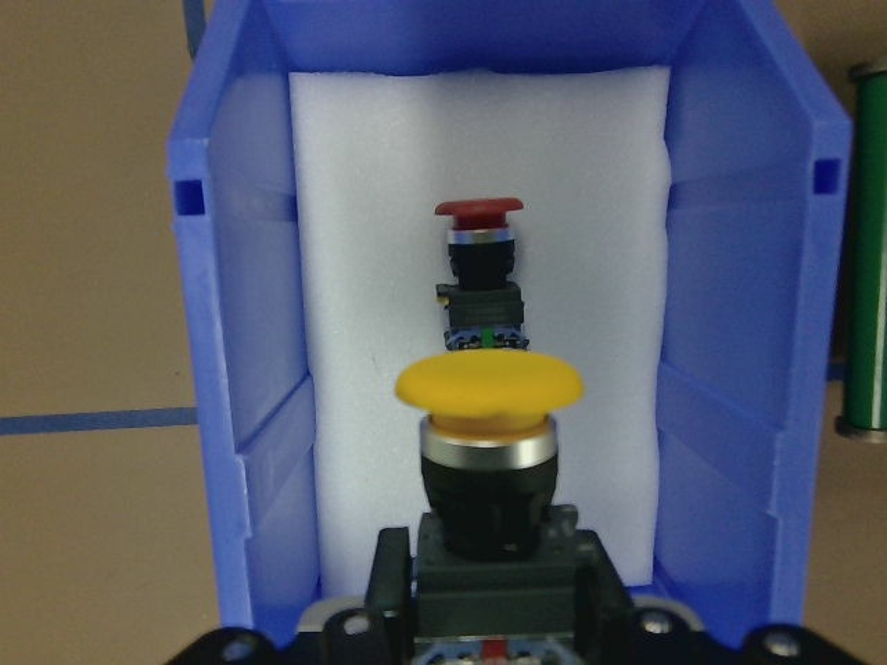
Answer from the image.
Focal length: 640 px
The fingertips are 18.8 cm off the table.
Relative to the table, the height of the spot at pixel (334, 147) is 2.3 cm.
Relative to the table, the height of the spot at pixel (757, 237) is 10.2 cm.
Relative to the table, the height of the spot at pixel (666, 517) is 4.2 cm.
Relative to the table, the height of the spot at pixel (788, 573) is 12.8 cm.
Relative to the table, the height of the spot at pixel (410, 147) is 2.2 cm.
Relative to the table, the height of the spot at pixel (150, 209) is 0.0 cm.
